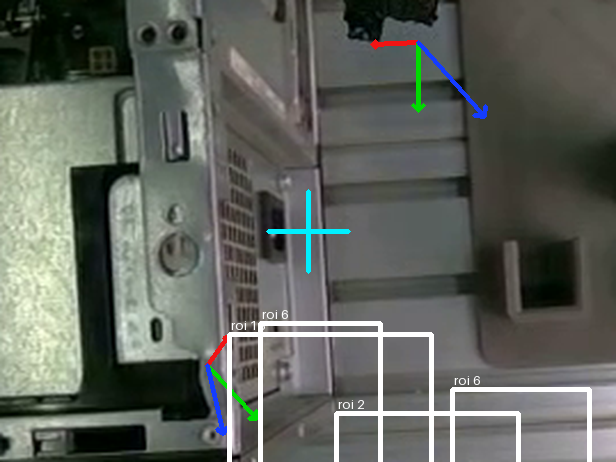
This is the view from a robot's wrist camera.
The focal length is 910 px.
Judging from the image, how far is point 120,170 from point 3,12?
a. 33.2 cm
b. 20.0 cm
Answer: b.
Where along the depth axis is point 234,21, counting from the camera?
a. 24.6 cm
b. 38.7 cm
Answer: a.
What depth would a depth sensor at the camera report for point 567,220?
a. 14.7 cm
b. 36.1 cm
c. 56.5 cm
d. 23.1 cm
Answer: b.
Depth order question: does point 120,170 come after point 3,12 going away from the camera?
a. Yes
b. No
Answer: b.
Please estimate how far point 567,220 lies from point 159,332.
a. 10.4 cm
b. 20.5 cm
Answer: b.
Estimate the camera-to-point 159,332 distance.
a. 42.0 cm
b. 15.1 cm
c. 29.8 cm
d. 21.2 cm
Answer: d.
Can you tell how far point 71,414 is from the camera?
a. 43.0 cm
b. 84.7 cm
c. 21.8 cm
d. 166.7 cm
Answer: c.
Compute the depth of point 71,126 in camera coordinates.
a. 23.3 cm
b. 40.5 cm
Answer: a.
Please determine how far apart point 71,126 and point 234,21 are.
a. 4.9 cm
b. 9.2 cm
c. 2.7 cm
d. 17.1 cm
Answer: a.
